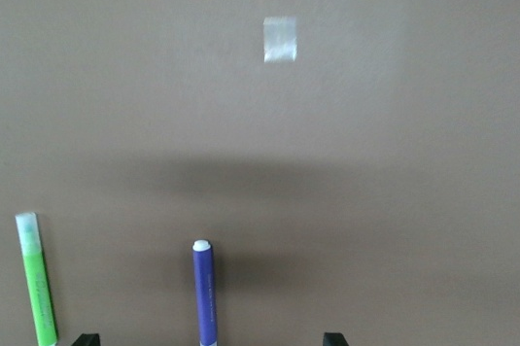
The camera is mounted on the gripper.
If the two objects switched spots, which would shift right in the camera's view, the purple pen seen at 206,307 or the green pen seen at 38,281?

the green pen

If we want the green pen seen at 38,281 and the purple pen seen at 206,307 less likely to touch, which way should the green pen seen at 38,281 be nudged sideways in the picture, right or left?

left

